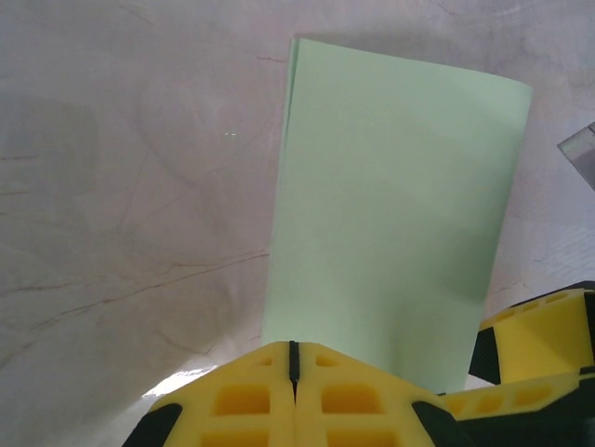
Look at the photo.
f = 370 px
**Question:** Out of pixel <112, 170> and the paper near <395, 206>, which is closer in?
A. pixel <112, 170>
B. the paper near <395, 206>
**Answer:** A. pixel <112, 170>

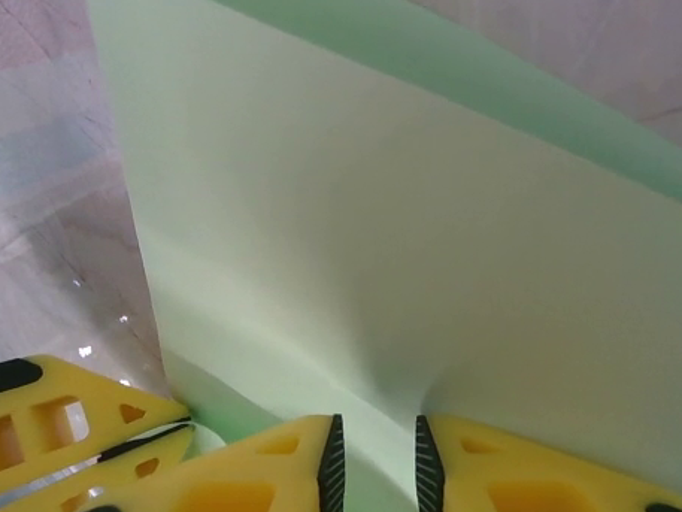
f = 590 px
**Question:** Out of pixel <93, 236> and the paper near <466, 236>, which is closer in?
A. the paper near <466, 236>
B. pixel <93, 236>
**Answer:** A. the paper near <466, 236>

